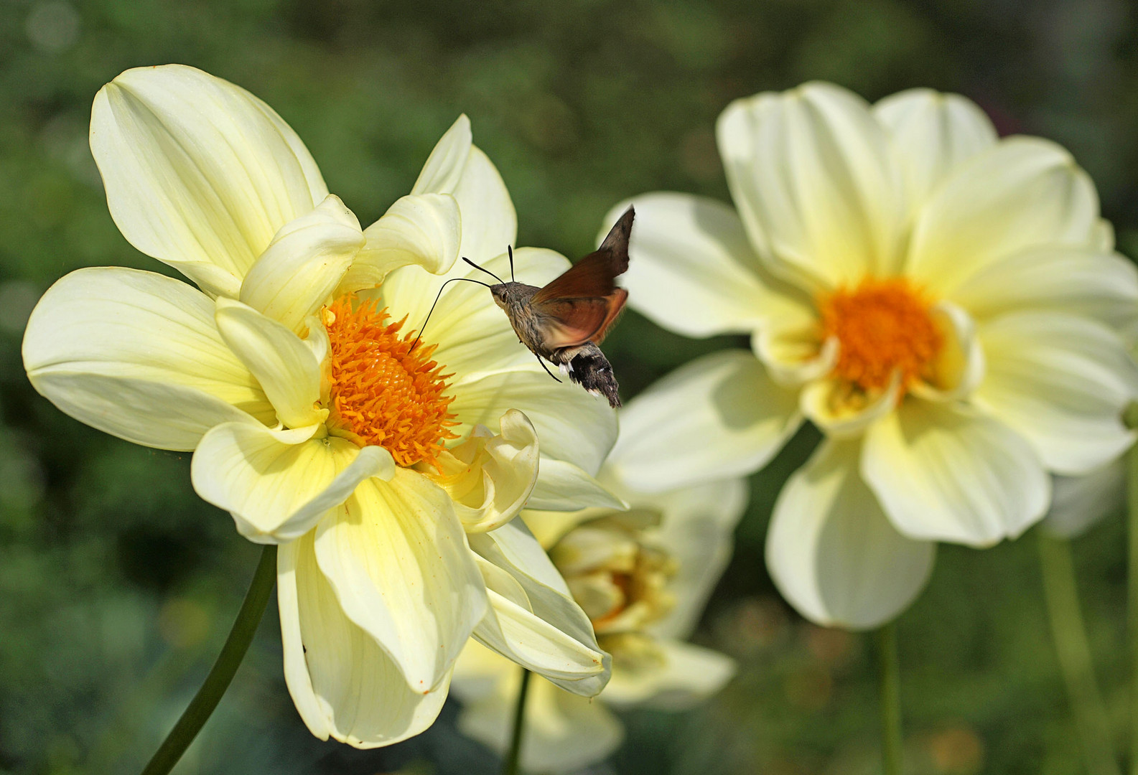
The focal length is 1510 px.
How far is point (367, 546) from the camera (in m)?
0.236
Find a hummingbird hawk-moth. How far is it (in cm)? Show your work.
Pixel: (569, 312)
Endpoints: (535, 353), (635, 214)
Apparent size = sqrt((635 - 535)**2 + (353 - 214)**2) = 171 px
Actual size ~ 2.8 cm
Depth = focal length * actual size / apparent size = 1510 * 2.8 / 171 = 24.7 cm
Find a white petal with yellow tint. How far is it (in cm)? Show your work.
Pixel: (136, 359)
Endpoints: (32, 313), (273, 415)
Apparent size = sqrt((273 - 32)**2 + (415 - 313)**2) = 262 px
Actual size ~ 3.8 cm
Depth = focal length * actual size / apparent size = 1510 * 3.8 / 262 = 21.9 cm
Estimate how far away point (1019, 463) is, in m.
0.333
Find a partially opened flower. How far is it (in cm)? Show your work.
Pixel: (329, 394)
Endpoints: (115, 80), (575, 689)
Apparent size = sqrt((575 - 115)**2 + (689 - 80)**2) = 763 px
Actual size ~ 11.9 cm
Depth = focal length * actual size / apparent size = 1510 * 11.9 / 763 = 23.6 cm
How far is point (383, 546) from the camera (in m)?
0.238
